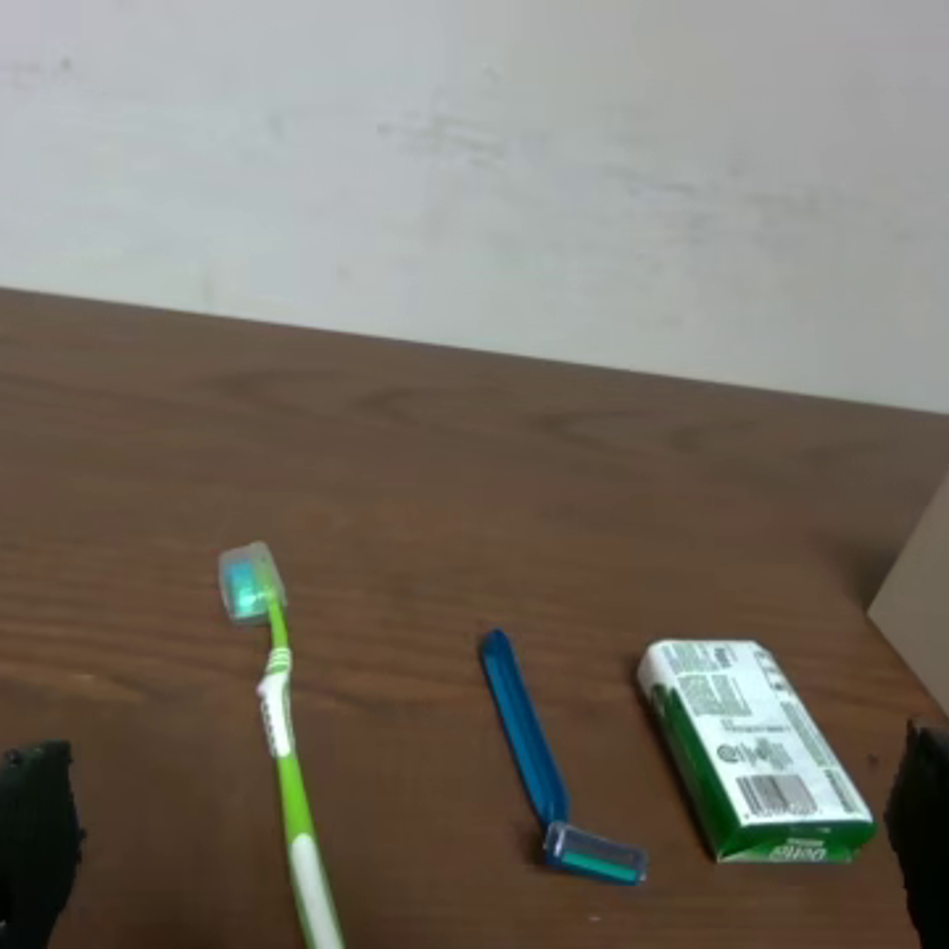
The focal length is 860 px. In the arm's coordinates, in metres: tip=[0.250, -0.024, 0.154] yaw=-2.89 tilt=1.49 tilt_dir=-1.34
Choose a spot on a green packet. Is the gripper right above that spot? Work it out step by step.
Green packet: pixel (773, 794)
Going straight down, the gripper lands: below the picture
Offset right in the picture ≈ 0.137 m
Offset up in the picture ≈ 0.129 m
Picture right, in the arm's axes = (cos(yaw), sin(yaw)) = (cos(-2.89), sin(-2.89)) = (-0.969, -0.249)
Picture up, in the arm's axes = (-sin(yaw), cos(yaw)) = (0.249, -0.969)
Move = offset right · picture right + offset up · picture up = 0.137 · (-0.969, -0.249) + 0.129 · (0.249, -0.969) = (-0.101, -0.159) m
New position = tip + move = (0.250, -0.024) + (-0.101, -0.159) = (0.149, -0.183) m
Distance to move = √((-0.101)² + (-0.159)²) = 0.188 m
Lined up (within 0.02 m)? 0.188 ≥ 0.02, so no
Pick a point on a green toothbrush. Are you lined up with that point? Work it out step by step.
Green toothbrush: pixel (254, 591)
Going straight down, the gripper lands: below the picture
Offset right in the picture ≈ -0.053 m
Offset up in the picture ≈ 0.209 m
Picture right, in the arm's axes = (cos(yaw), sin(yaw)) = (cos(-2.89), sin(-2.89)) = (-0.969, -0.249)
Picture up, in the arm's axes = (-sin(yaw), cos(yaw)) = (0.249, -0.969)
Move = offset right · picture right + offset up · picture up = -0.053 · (-0.969, -0.249) + 0.209 · (0.249, -0.969) = (0.103, -0.189) m
New position = tip + move = (0.250, -0.024) + (0.103, -0.189) = (0.353, -0.213) m
Distance to move = √(0.103² + (-0.189)²) = 0.215 m
Lined up (within 0.02 m)? 0.215 ≥ 0.02, so no
